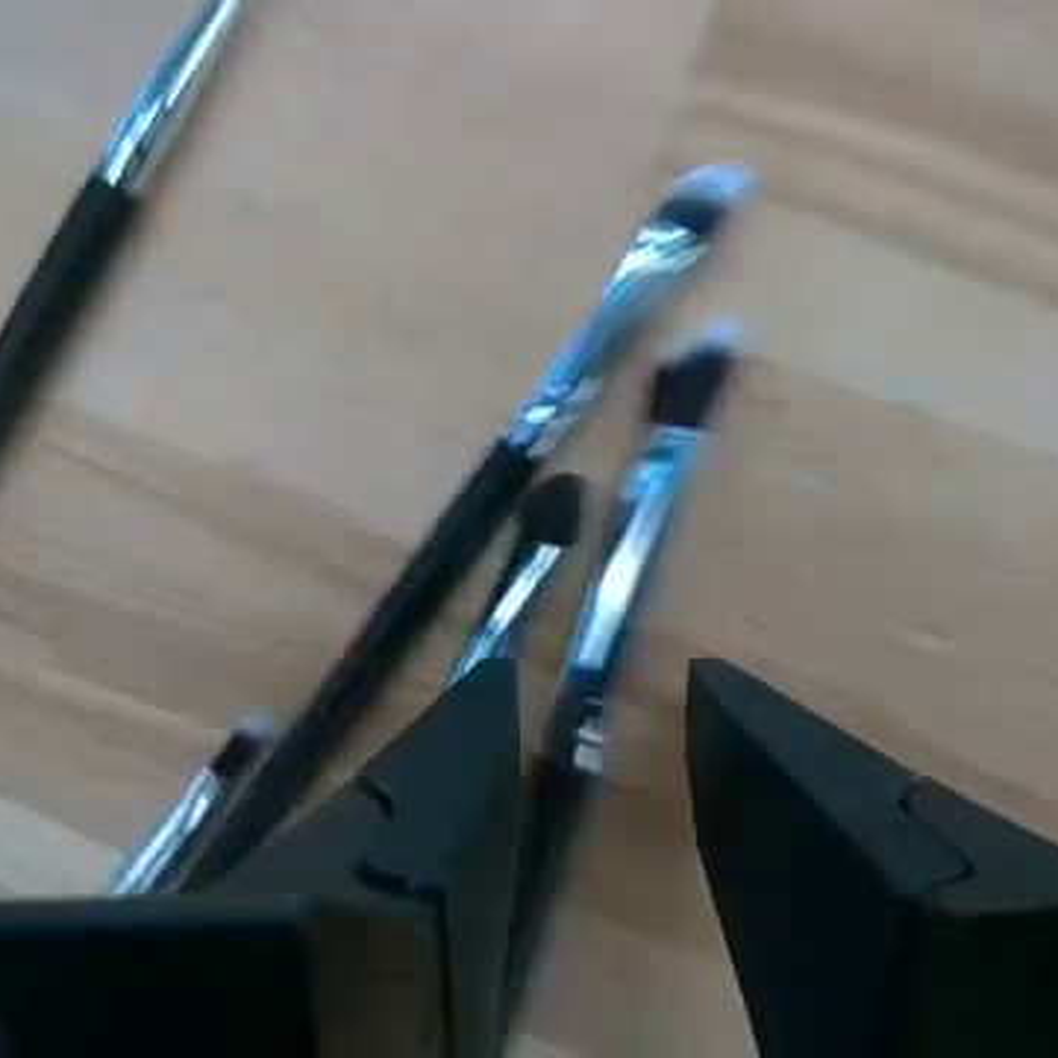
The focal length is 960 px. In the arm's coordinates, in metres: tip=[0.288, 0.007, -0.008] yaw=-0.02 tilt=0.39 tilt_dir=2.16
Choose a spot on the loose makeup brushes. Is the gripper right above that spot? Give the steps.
Loose makeup brushes: pixel (448, 574)
Where the gripper would land: (624, 679)
Offset right in the image ≈ -0.021 m
Offset up in the image ≈ 0.013 m
Image right, in the arm's axes = (cos(yaw), sin(yaw)) = (cos(-0.02), sin(-0.02)) = (1.000, -0.020)
Image up, in the arm's axes = (-sin(yaw), cos(yaw)) = (0.020, 1.000)
Move = offset right × image right + offset up × image up = -0.021 × (1.000, -0.020) + 0.013 × (0.020, 1.000) = (-0.021, 0.013) m
Goal = tip + move = (0.288, 0.007) + (-0.021, 0.013) = (0.267, 0.020) m
Distance to move = √((-0.021)² + 0.013²) = 0.025 m
Lined up (within 0.02 m)? 0.025 ≥ 0.02, so no
